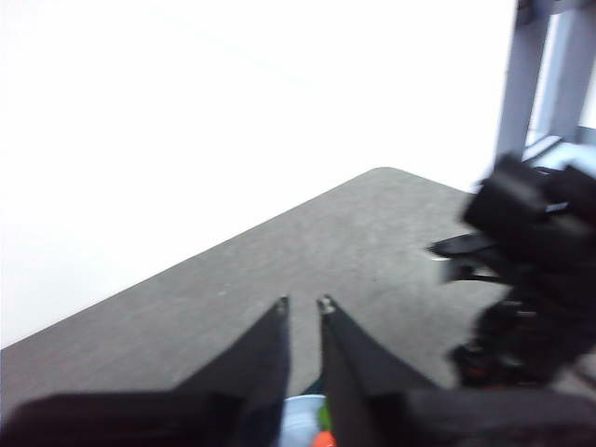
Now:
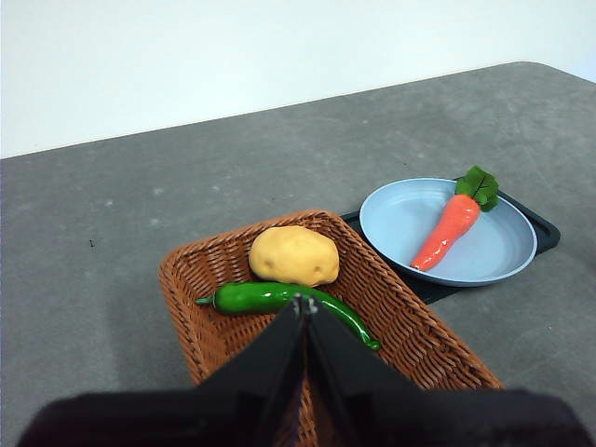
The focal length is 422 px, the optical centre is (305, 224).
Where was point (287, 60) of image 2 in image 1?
[119, 240]
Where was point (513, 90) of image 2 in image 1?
[371, 211]
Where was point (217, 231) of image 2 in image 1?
out of view
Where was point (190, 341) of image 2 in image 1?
out of view
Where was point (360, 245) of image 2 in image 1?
out of view
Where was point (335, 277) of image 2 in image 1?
out of view
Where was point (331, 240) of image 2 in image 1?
out of view
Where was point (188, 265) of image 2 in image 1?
out of view
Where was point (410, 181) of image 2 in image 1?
hidden
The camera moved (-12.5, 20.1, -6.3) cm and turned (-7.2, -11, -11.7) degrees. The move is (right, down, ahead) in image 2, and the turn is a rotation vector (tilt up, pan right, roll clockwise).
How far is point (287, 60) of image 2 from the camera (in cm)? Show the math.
In image 1: (119, 240)
Lens distortion: small
With the camera's turn undone = (119, 240) rotated by (7.2, 11, 11.7) degrees = (214, 160)
Disparity in y = 160 - 60 = 100 px
Pixels from centre = 160 - 224 = -64 px
Depth = (focal length * move down - pixels from centre * move ahead) / disparity = (422 * 20.1 - (-64) * (-6.3)) / 100 = (8482.2 - 403.2) / 100 = 8079 / 100 = 80.8 cm
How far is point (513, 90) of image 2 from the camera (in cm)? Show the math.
In image 1: (371, 211)
Lens distortion: small
With the camera's turn undone = (371, 211) rotated by (7.2, 11, 11.7) degrees = (465, 179)
Disparity in y = 179 - 90 = 89 px
Pixels from centre = 179 - 224 = -45 px
Depth = (focal length * move down - pixels from centre * move ahead) / disparity = (422 * 20.1 - (-45) * (-6.3)) / 89 = (8482.2 - 283.5) / 89 = 8198.7 / 89 = 92.1 cm
